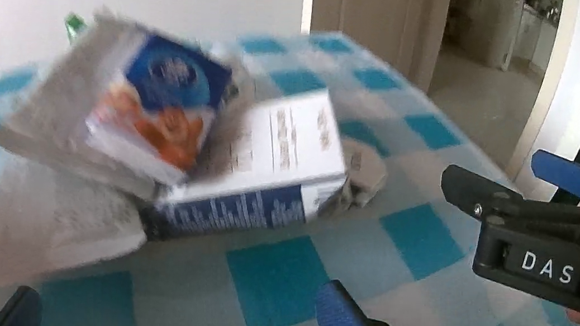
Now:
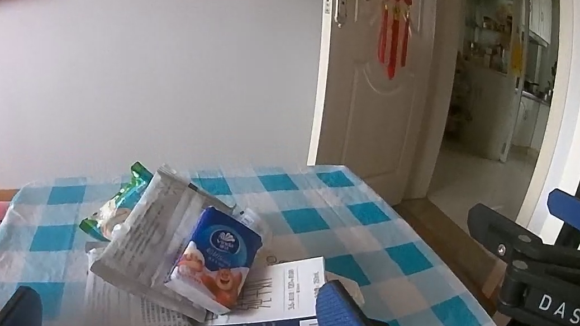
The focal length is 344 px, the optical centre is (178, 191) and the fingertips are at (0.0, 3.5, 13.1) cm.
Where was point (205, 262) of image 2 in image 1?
[141, 102]
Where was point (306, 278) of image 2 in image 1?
[305, 121]
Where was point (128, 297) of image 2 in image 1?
[42, 173]
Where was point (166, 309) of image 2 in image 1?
[92, 182]
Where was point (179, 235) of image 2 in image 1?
[108, 76]
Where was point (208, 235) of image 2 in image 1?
[145, 62]
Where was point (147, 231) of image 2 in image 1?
[69, 80]
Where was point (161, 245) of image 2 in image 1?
[84, 94]
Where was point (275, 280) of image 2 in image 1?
[257, 128]
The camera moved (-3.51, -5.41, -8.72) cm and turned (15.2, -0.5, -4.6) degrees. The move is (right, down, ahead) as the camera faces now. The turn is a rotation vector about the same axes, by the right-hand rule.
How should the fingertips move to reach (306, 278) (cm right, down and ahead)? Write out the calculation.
Match in image 1: (305, 121)
Lens distortion: too large to triangulate
Depth ≈ 24.6 cm
Right of the camera ≈ 9.9 cm
Down from the camera ≈ 6.7 cm
From the fingertips = (right, down, depth) − fingertips = (9.9, 6.7, 24.6) − (0.0, 3.5, 13.1) = (9.9, 3.2, 11.5) cm
Would the fingertips close on that exact spot? no
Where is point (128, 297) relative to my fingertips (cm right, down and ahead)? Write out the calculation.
Match in image 1: (42, 173)
Lens distortion: small
With the camera's turn undone = (42, 173) rotated by (-15.2, 0.5, 4.6) degrees = (41, 254)
Parallax in x = 41 − 128 = -87 px
Pixels from centre = 41 − 178 = -137 px
Depth = (focal length × move right − pixels from centre × move ahead) / parallax = (344 × (-3.51) − (-137) × (-8.72)) / (-87) = (-1207.44 − 1194.64) / (-87) = -2402.08 / (-87) = 27.6 cm
Right of the camera ≈ -4.2 cm
Down from the camera ≈ 8.9 cm
From the fingertips = (right, down, depth) − fingertips = (-4.2, 8.9, 27.6) − (0.0, 3.5, 13.1) = (-4.2, 5.4, 14.5) cm
Would the fingertips close on that exact spot? no
